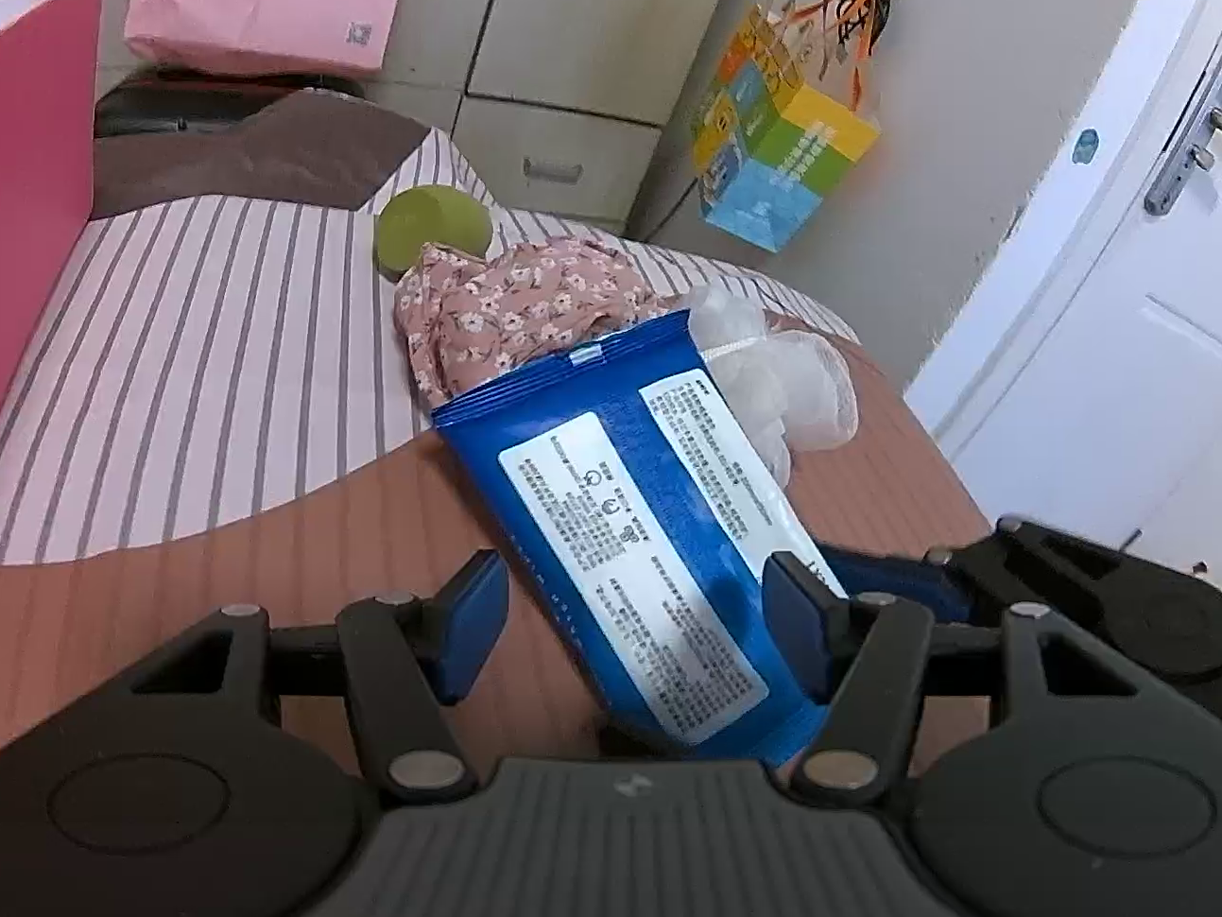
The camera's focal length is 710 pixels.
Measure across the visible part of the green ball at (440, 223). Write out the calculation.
True span ≈ 4.9 cm
Opposite edges: (373, 241), (490, 211)
Apparent span = √((490 - 373)² + (241 - 211)²) = 121 px
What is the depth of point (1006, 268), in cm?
57.3
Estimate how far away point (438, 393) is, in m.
0.212
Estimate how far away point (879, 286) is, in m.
0.685
